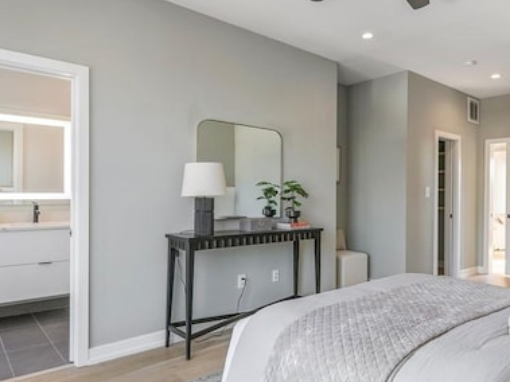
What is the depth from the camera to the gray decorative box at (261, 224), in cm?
349.8
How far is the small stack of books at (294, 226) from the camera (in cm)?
373.0
